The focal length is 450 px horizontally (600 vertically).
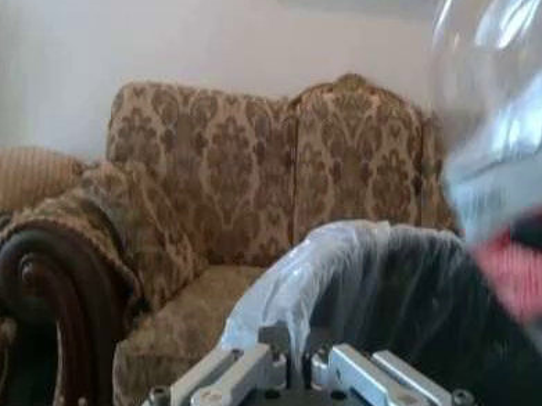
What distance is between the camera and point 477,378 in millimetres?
284

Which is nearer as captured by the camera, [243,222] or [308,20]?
[243,222]

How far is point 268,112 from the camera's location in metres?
1.85

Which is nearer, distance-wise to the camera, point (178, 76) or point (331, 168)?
point (331, 168)

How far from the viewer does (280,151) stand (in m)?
1.84

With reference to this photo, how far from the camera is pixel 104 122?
2054mm

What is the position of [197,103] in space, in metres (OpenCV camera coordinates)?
(-0.299, -0.304, 1.810)

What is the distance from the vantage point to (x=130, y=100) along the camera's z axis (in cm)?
178.4

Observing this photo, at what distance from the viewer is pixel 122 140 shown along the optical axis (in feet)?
5.81

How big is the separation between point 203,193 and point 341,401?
164.9 centimetres

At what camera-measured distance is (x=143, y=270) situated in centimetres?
135.4

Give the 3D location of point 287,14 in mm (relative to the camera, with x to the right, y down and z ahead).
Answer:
(73, -659, 2080)

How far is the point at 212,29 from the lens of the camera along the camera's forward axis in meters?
2.06

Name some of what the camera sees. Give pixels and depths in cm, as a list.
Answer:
- liner [287,283]: 22.6 cm

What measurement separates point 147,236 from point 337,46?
3.875 ft

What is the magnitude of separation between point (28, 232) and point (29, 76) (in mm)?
1046

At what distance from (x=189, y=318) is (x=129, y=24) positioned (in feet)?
3.91

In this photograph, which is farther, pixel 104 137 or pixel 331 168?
pixel 104 137
